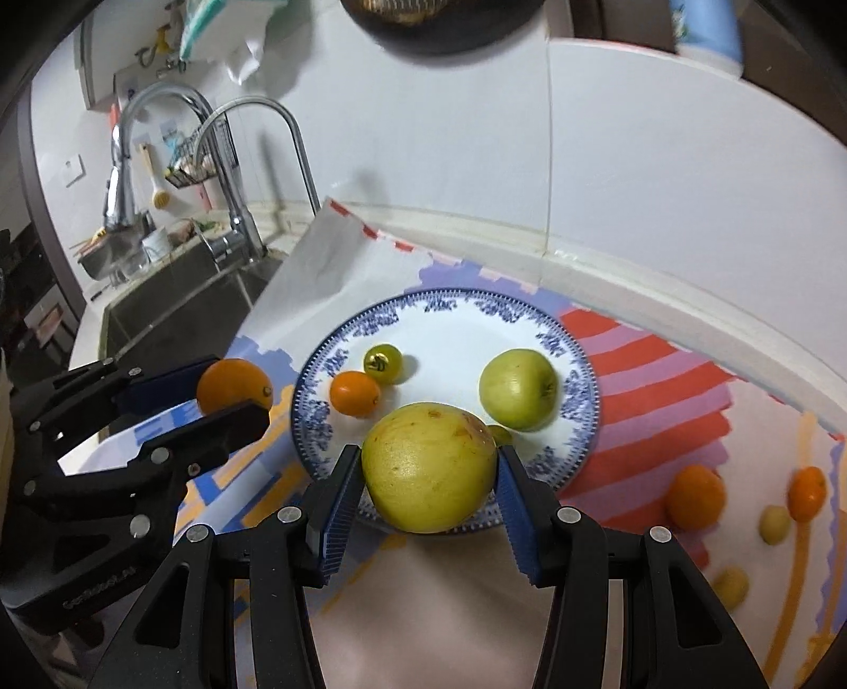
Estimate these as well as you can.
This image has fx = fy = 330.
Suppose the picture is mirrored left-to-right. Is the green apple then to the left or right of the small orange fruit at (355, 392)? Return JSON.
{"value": "left"}
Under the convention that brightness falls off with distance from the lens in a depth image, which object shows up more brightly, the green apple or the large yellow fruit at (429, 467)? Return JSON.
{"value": "the large yellow fruit"}
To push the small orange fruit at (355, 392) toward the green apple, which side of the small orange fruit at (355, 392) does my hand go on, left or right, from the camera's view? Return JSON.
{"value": "left"}
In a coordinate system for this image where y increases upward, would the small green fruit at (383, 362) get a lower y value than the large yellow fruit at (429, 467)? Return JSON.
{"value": "no"}
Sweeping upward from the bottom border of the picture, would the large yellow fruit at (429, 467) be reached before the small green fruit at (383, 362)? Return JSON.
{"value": "yes"}
